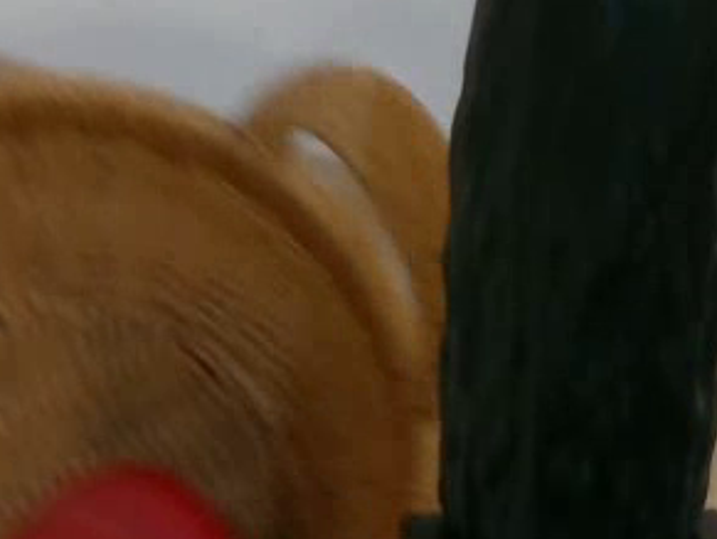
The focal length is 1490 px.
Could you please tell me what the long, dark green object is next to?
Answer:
A brown basket with a handle.
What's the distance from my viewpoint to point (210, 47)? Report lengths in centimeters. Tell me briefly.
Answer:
The camera sees point (210, 47) at a depth of 56.4 cm.
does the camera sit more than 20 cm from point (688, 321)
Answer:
Nope
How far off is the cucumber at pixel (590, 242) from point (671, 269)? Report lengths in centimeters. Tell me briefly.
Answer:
The actual distance between point (671, 269) and the cucumber at pixel (590, 242) is close to 0.9 cm.
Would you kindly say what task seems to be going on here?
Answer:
It looks like a cucumber is being moved into or out of a basket.
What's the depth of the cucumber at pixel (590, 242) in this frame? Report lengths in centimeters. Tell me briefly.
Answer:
The cucumber at pixel (590, 242) sits 15.2 cm from the camera.
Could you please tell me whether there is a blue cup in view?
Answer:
No, there isn't.
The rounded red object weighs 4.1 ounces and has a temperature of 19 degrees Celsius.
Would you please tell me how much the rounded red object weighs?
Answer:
The rounded red object weighs 4.1 ounces.
